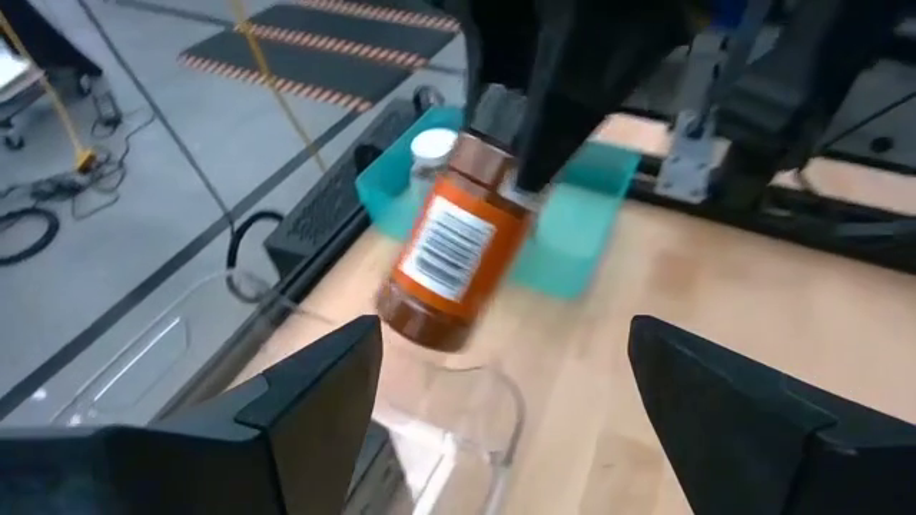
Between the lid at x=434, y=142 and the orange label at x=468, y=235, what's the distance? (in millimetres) 293
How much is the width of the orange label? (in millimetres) 38
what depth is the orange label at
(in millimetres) 170
